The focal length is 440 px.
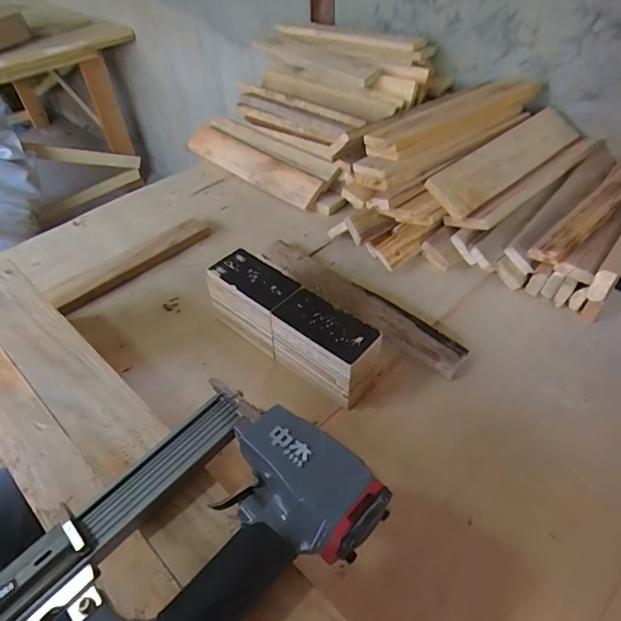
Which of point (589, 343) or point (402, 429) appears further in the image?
point (589, 343)

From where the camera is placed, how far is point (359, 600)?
0.39 meters

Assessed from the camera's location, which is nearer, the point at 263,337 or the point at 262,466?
the point at 262,466

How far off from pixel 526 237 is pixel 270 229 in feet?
1.31

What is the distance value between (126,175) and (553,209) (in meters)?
2.05

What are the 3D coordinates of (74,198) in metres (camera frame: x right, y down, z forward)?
(-1.047, -0.495, 1.965)

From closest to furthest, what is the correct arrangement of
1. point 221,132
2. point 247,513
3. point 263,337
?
point 247,513 → point 263,337 → point 221,132

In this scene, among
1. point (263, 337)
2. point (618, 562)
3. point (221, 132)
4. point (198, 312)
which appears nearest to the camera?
point (618, 562)

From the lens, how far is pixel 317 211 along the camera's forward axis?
2.699ft

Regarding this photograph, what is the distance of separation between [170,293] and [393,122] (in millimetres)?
458

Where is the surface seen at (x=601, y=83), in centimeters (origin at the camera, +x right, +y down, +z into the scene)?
(49.6, -38.7, 75.7)

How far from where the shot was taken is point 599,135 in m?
0.79

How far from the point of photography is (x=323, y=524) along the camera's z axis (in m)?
0.28

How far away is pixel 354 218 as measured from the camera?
26.93 inches

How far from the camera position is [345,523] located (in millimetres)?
276

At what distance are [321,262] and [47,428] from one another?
0.42m

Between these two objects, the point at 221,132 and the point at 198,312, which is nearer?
the point at 198,312

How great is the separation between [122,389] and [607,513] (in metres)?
0.48

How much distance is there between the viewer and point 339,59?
972mm

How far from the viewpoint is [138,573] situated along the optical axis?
0.39 metres

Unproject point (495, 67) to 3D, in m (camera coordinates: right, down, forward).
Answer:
(0.355, -0.467, 0.852)

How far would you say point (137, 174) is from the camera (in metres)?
2.28

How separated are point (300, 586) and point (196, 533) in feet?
0.27
